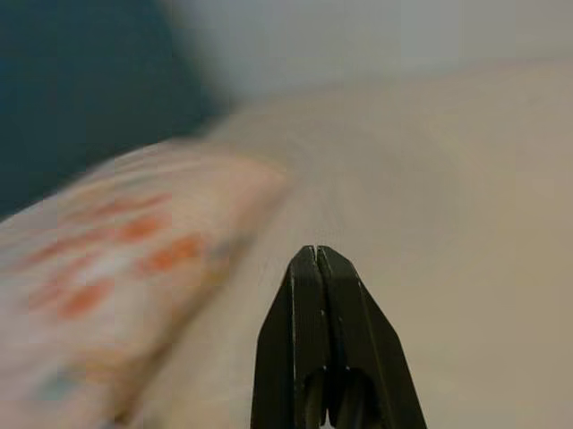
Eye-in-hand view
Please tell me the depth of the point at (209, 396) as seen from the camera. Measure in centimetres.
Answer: About 33.1 centimetres
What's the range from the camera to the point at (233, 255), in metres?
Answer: About 0.469 metres
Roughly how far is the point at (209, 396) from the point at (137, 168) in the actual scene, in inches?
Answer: About 12.8 inches
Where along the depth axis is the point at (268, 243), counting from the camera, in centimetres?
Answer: About 46.6 centimetres
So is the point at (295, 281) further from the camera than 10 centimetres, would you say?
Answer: No
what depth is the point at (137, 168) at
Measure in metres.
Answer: About 0.517 metres
